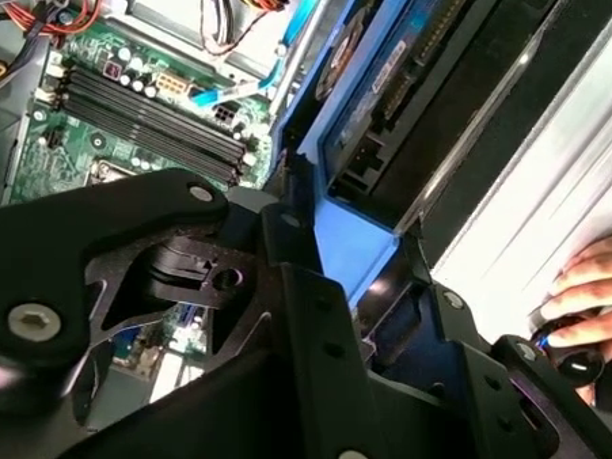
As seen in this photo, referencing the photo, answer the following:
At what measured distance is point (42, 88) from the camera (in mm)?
364

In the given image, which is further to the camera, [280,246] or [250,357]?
[280,246]

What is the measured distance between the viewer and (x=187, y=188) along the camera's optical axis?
107 mm

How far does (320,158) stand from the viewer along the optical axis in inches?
6.10

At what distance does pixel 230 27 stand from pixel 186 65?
0.043 metres

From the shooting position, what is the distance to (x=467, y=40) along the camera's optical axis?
0.127 m

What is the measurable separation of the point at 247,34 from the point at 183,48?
45mm

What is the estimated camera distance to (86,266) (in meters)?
0.079

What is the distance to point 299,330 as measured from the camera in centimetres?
8.2

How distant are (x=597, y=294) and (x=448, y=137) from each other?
0.362m

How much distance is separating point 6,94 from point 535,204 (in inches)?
16.47

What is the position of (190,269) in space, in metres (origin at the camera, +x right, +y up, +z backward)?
(-0.022, -0.008, -0.104)

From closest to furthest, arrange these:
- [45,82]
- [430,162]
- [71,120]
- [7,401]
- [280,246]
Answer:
[7,401], [280,246], [430,162], [45,82], [71,120]

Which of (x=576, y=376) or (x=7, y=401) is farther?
(x=576, y=376)

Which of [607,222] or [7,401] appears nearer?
[7,401]

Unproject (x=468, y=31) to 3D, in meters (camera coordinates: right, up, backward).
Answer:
(0.038, 0.046, -0.126)

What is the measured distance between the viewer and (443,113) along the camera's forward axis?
13.5cm

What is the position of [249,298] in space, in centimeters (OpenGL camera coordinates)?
(-1.2, -1.4, -11.2)

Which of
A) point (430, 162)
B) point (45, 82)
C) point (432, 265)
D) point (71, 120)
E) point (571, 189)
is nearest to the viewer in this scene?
point (430, 162)

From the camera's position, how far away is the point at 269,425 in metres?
0.073

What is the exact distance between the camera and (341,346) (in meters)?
0.083

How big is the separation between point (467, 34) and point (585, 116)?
0.333 m
